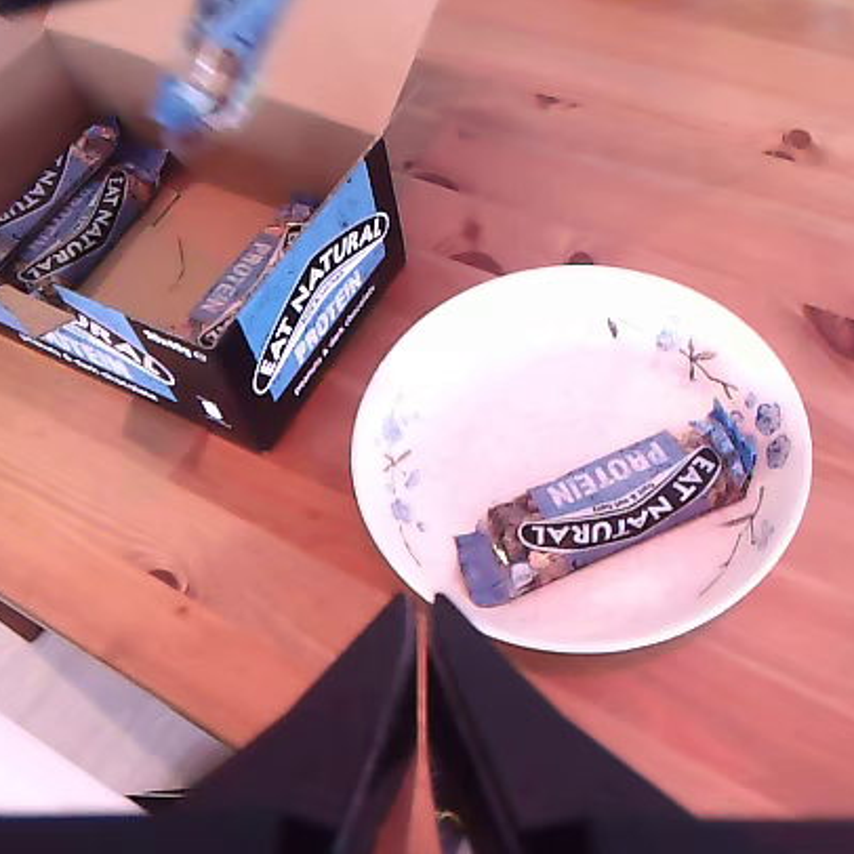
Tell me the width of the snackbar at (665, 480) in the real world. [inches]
roughly 1.5 inches
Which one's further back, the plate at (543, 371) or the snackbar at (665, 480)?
The plate is further.
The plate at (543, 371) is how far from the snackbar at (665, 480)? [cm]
Roughly 9.1 centimetres.
